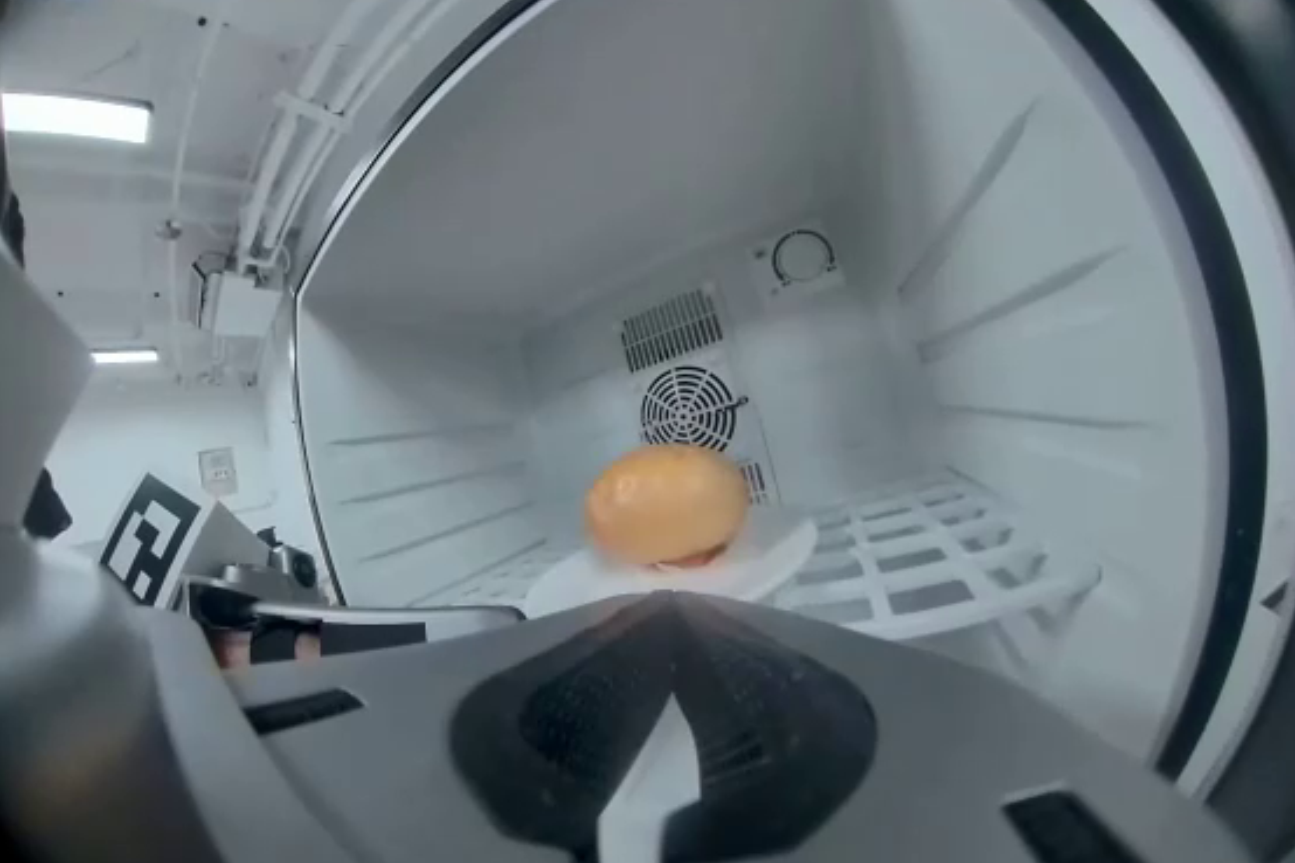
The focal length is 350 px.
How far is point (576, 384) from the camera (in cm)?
33.0
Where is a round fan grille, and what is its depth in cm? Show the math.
Location: (683, 408)
Edges: (644, 401), (735, 411)
Span in the image = √((735 - 644)² + (411 - 401)²) = 92 px
Real span ≈ 7.7 cm
Distance = focal length · real span / span in the image = 350 · 7.7 / 92 = 29.3 cm
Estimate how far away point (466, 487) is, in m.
0.271
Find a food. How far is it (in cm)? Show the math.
Location: (669, 504)
Edges: (585, 506), (746, 506)
Span in the image = 746 - 585 = 161 px
Real span ≈ 8.3 cm
Distance = focal length · real span / span in the image = 350 · 8.3 / 161 = 18.0 cm
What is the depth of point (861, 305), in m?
0.236
